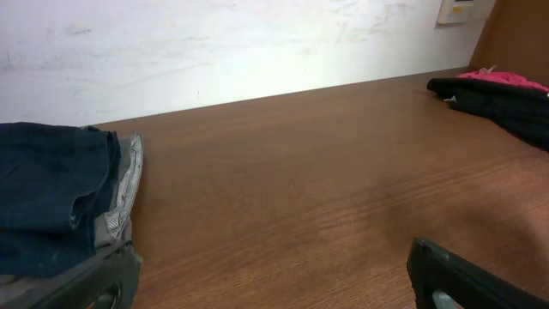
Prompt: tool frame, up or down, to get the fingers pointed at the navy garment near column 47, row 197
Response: down

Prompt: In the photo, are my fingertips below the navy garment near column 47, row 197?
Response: yes

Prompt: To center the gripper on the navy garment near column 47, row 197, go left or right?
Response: left

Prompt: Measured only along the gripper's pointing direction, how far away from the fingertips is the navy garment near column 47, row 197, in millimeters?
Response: 136

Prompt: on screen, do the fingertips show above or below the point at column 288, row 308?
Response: above

